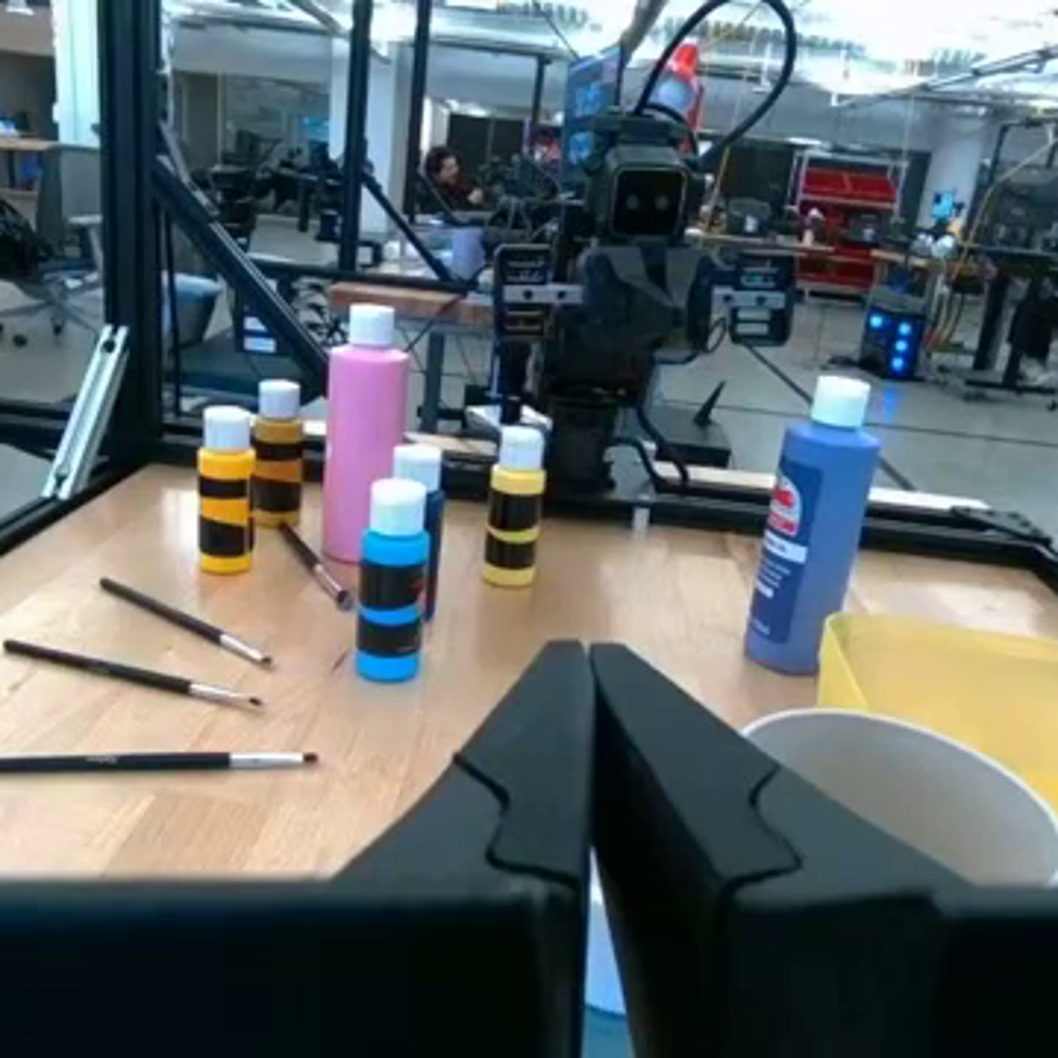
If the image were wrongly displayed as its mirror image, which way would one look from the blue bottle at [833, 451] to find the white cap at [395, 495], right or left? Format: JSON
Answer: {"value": "right"}
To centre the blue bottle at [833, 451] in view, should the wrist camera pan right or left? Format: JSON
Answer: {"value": "right"}
